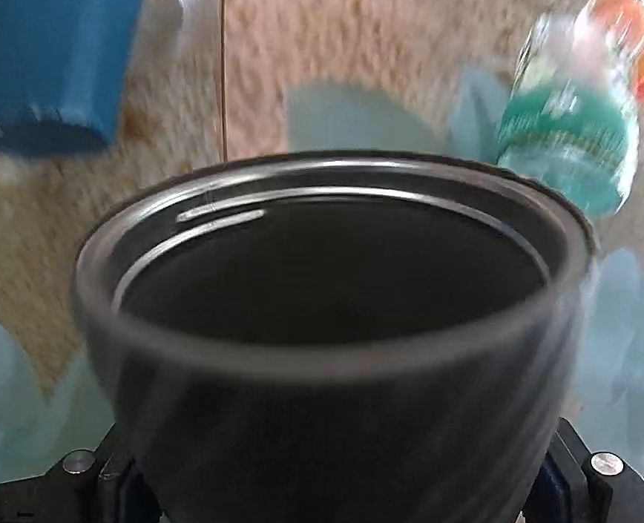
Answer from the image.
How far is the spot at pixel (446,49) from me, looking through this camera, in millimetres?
Seen from the camera, the spot at pixel (446,49) lies at a depth of 209 mm.
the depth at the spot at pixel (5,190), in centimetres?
The z-distance from the camera to the spot at pixel (5,190) is 16 cm.
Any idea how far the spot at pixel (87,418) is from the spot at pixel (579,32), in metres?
The distance from the spot at pixel (87,418) to the spot at pixel (579,32) is 0.26 m.
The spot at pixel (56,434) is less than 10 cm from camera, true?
No
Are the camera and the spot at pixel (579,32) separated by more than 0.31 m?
No
